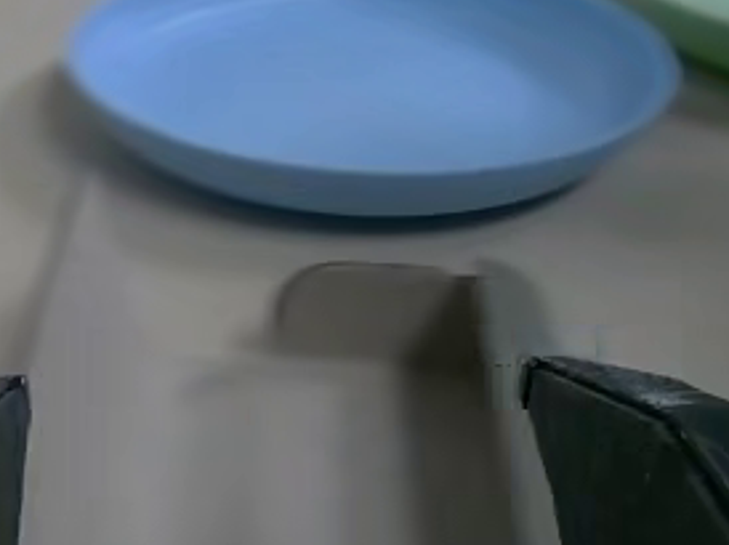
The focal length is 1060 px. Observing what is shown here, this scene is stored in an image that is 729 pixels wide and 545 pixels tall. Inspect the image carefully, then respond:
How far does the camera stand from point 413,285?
22.6cm

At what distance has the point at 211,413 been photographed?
0.723 feet

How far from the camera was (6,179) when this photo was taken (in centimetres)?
30.3

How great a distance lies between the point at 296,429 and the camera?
8.59 inches

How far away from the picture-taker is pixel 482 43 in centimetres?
39.9

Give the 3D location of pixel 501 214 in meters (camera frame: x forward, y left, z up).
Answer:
(0.302, -0.036, 0.016)

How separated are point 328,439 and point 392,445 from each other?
13mm

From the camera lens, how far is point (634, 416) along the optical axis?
8.8cm

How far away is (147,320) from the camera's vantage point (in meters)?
0.246

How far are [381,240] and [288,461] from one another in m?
0.090

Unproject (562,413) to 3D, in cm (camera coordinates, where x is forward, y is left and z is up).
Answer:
(10.3, -1.8, -1.3)

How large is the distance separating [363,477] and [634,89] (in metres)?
0.182

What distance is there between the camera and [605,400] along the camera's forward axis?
0.094 meters

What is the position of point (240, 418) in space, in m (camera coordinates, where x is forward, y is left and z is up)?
(0.220, 0.026, -0.031)

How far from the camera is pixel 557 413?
4.13 inches
